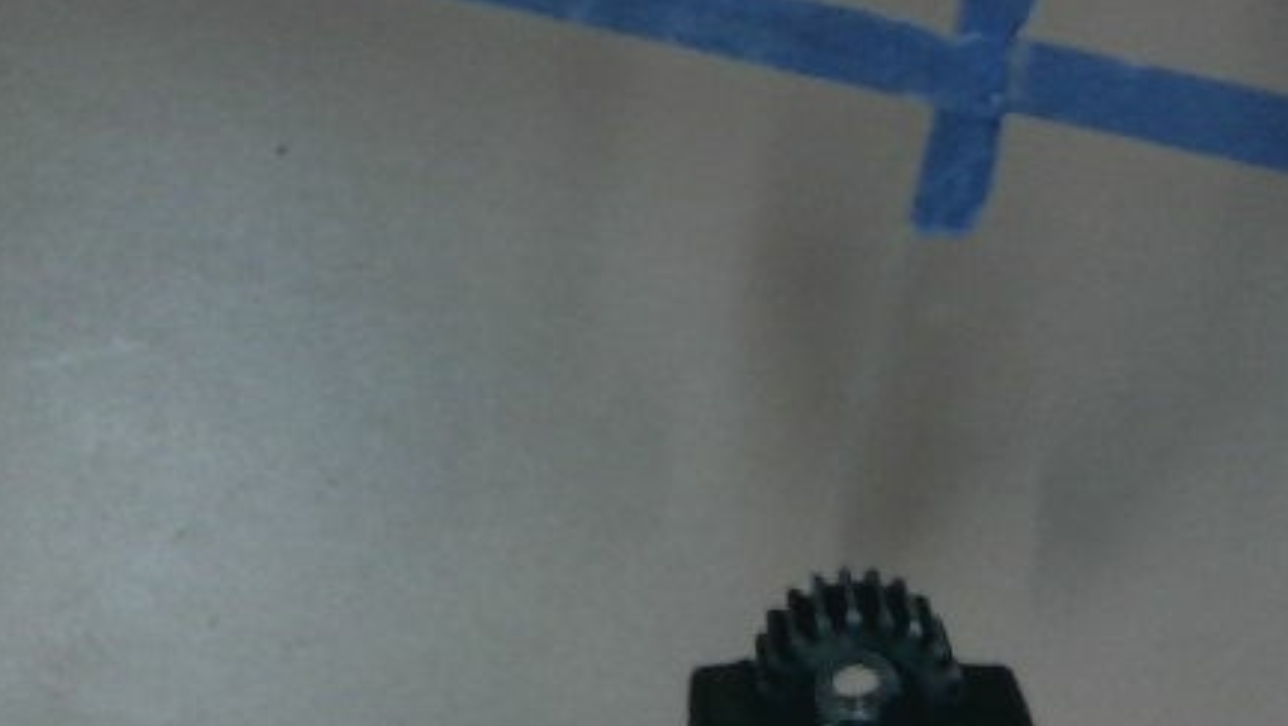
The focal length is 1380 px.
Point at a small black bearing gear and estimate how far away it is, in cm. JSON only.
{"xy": [840, 635], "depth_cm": 14.7}
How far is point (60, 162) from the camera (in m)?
0.18
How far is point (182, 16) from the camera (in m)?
0.18
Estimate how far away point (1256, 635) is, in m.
0.20
